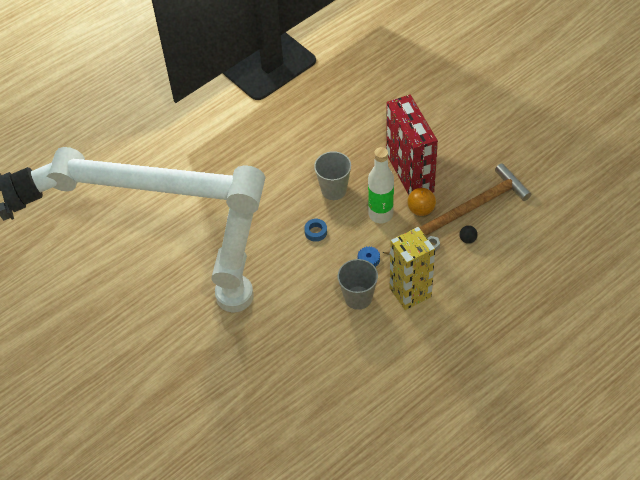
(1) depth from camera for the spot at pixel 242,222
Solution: 2.28 m
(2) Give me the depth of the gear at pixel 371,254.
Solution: 2.60 m
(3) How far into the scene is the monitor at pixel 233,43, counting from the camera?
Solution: 2.83 m
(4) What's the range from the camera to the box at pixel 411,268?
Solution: 2.40 m
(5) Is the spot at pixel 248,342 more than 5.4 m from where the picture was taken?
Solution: No
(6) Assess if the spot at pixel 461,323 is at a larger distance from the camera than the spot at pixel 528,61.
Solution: No
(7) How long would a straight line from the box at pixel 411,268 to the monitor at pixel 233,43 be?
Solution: 0.82 m
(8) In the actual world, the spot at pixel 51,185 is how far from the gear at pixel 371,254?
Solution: 0.74 m
